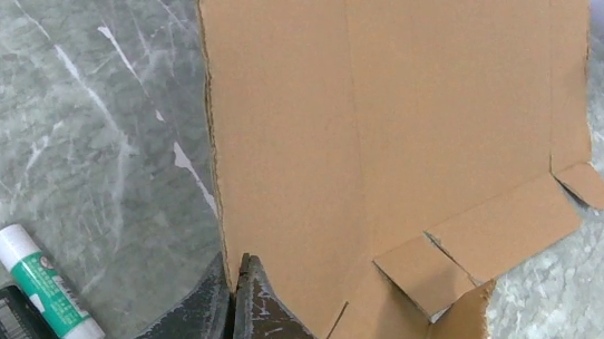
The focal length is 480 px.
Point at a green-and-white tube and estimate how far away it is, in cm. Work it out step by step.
Position in the image: (76, 328)
Edges: (31, 299), (60, 277)
Size in pixels = sqrt((60 - 31)**2 + (299 - 277)**2) = 36 px
Physical size ~ 1.8 cm
Depth = focal length * physical size / size in pixels = 480 * 1.8 / 36 = 24.0 cm
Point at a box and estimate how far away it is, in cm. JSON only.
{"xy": [395, 44], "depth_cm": 31.4}
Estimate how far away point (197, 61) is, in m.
0.381
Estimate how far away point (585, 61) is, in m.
0.437
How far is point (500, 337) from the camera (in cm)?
36.1
